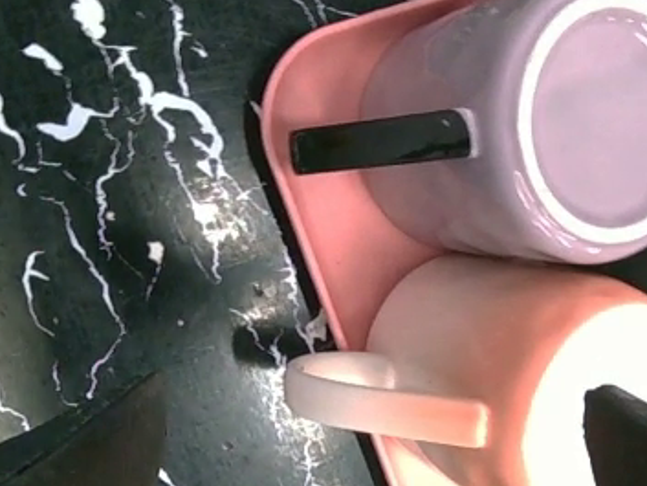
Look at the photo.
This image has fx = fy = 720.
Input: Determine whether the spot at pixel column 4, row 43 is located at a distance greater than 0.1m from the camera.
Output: yes
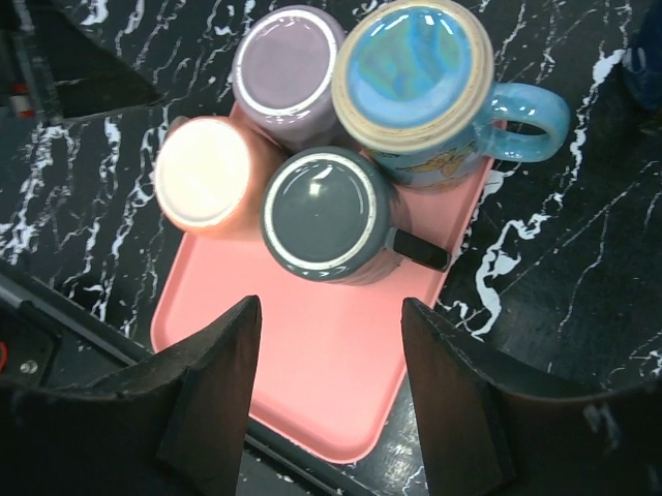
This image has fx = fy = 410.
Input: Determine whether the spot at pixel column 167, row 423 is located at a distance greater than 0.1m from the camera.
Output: no
